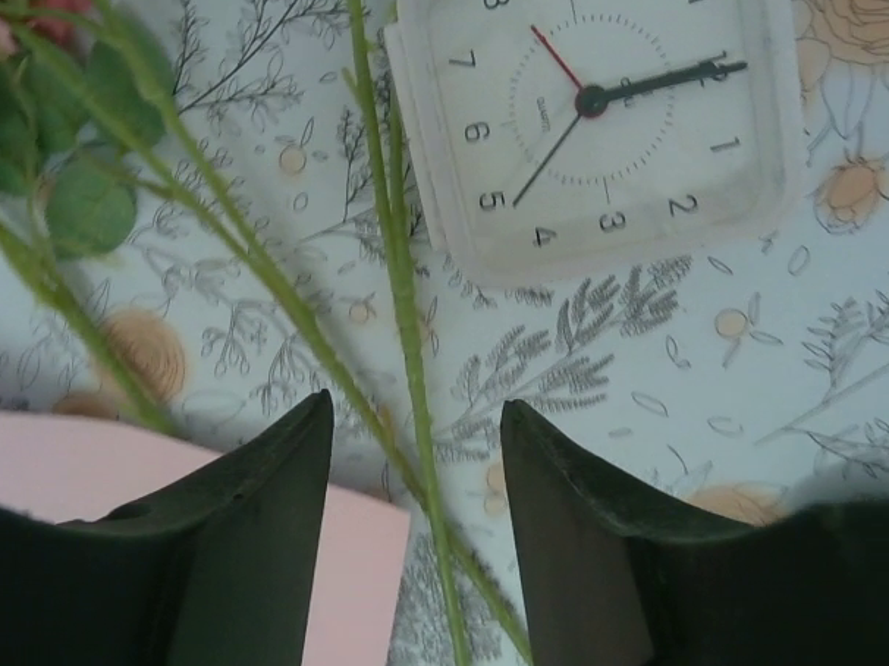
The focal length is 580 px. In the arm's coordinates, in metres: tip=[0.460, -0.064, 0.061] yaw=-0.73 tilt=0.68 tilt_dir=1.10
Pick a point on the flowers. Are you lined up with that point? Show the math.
Flowers: at (405, 317)
Spot straight below the gripper: (447, 362)
Offset right in the image: about -0.014 m
Offset up in the image: about 0.016 m
Image right, in the arm's axes = (cos(yaw), sin(yaw)) = (cos(-0.73), sin(-0.73)) = (0.745, -0.667)
Image up, in the arm's axes = (-sin(yaw), cos(yaw)) = (0.667, 0.745)
Move = offset right * image right + offset up * image up = -0.014 * (0.745, -0.667) + 0.016 * (0.667, 0.745) = (0.000, 0.021) m
Target = tip + move = (0.460, -0.064) + (0.000, 0.021) = (0.460, -0.043) m
Length of the move = sqrt(0.000^2 + 0.021^2) = 0.021 m
Lined up (within 0.02 m)? 0.021 >= 0.02, so no
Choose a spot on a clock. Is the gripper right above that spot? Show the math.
Clock: at (596, 119)
Spot straight below the gripper: (447, 362)
Offset right in the image: about 0.041 m
Offset up in the image: about 0.073 m
Image right, in the arm's axes = (cos(yaw), sin(yaw)) = (cos(-0.73), sin(-0.73)) = (0.745, -0.667)
Image up, in the arm's axes = (-sin(yaw), cos(yaw)) = (0.667, 0.745)
Move = offset right * image right + offset up * image up = 0.041 * (0.745, -0.667) + 0.073 * (0.667, 0.745) = (0.079, 0.027) m
Target = tip + move = (0.460, -0.064) + (0.079, 0.027) = (0.539, -0.037) m
Length of the move = sqrt(0.079^2 + 0.027^2) = 0.083 m
Lined up (within 0.02 m)? 0.083 >= 0.02, so no
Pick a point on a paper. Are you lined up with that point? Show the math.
Paper: at (38, 456)
Spot straight below the gripper: (447, 362)
Offset right in the image: about -0.167 m
Offset up in the image: about -0.047 m
Image right, in the arm's axes = (cos(yaw), sin(yaw)) = (cos(-0.73), sin(-0.73)) = (0.745, -0.667)
Image up, in the arm's axes = (-sin(yaw), cos(yaw)) = (0.667, 0.745)
Move = offset right * image right + offset up * image up = -0.167 * (0.745, -0.667) + (-0.047) * (0.667, 0.745) = (-0.156, 0.076) m
Target = tip + move = (0.460, -0.064) + (-0.156, 0.076) = (0.304, 0.012) m
Length of the move = sqrt((-0.156)^2 + 0.076^2) = 0.174 m
Lined up (within 0.02 m)? 0.174 >= 0.02, so no
